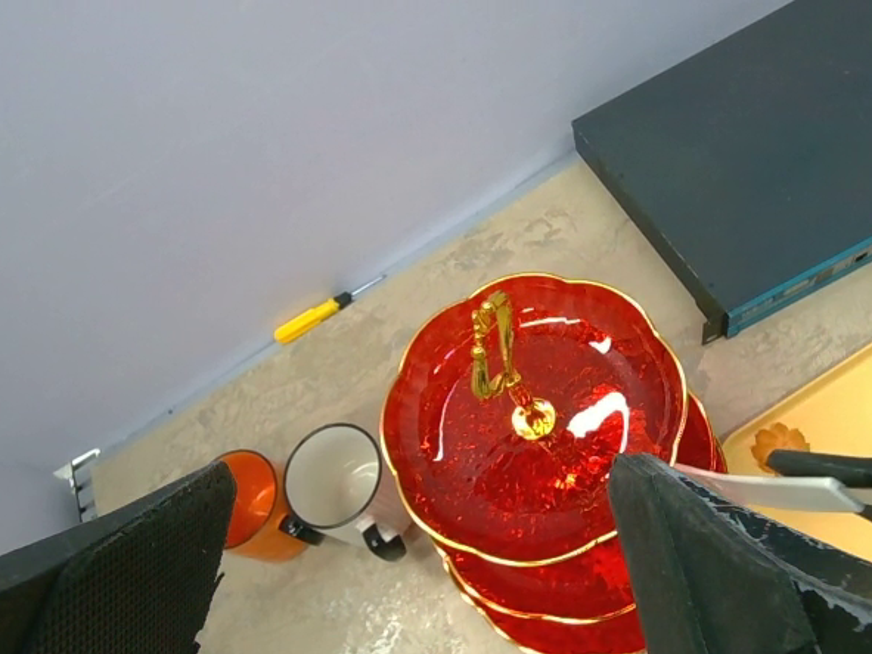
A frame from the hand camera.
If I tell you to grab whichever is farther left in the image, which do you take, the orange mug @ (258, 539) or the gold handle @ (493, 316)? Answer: the orange mug
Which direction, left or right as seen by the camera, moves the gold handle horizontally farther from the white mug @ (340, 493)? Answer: right
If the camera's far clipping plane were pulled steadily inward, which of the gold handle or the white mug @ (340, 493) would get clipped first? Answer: the white mug
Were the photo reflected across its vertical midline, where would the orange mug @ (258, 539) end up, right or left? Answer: right
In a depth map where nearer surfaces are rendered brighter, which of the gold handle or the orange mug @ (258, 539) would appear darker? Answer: the orange mug
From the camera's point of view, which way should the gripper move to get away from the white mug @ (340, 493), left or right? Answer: right
